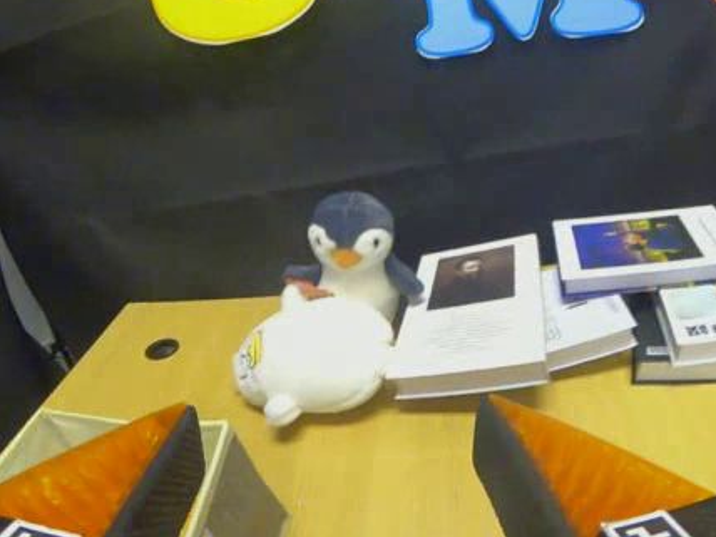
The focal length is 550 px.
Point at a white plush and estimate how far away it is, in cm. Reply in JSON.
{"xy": [308, 363], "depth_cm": 54.6}
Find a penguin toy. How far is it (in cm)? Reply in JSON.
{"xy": [360, 271], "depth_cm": 65.3}
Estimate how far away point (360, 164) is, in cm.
85.9
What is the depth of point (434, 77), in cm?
78.7
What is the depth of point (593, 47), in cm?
71.9
